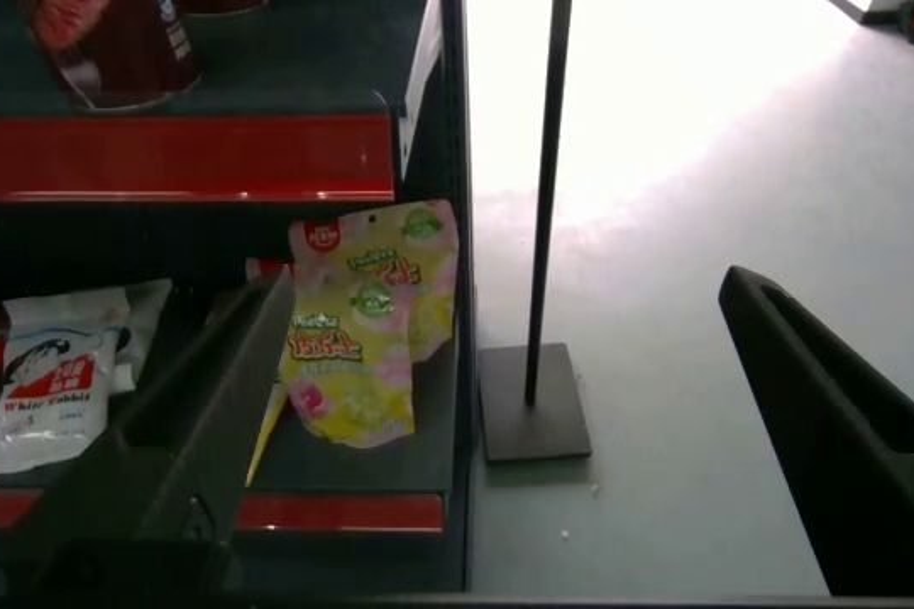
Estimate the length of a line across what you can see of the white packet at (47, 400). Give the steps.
Physical size ~ 21.0 cm
Endpoints: (34, 466), (70, 294)
Size in pixels = sqrt((70 - 34)**2 + (466 - 294)**2) = 176 px
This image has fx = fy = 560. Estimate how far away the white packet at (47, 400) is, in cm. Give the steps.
Distance = focal length * physical size / size in pixels = 560 * 21.0 / 176 = 66.8 cm
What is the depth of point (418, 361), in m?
0.679
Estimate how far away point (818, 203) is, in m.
1.736
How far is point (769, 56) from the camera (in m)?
2.262
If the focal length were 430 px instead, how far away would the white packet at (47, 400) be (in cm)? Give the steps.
Distance = focal length * physical size / size in pixels = 430 * 21.0 / 176 = 51.3 cm
